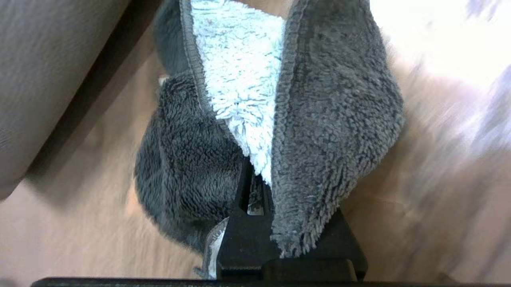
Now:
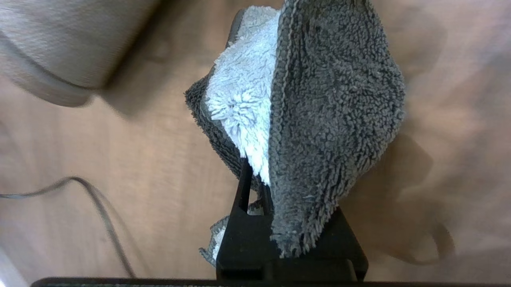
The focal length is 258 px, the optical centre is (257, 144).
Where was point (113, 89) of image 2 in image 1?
[44, 179]
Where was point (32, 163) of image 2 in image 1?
out of view
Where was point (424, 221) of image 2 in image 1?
out of view
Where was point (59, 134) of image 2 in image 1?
out of view
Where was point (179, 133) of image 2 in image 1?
[114, 226]
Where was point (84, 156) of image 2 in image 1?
[12, 254]
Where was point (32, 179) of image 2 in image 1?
out of view
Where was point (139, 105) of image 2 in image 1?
[71, 196]
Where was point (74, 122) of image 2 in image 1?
[2, 216]
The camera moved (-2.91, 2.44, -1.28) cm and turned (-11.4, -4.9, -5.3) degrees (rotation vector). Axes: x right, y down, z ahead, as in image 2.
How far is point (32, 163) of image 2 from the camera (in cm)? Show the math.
Match in image 1: out of view, so can't triangulate
Depth by eye ≈ 49.2 cm
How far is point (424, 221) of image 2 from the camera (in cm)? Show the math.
Match in image 1: out of view, so can't triangulate
Depth by eye ≈ 15.2 cm
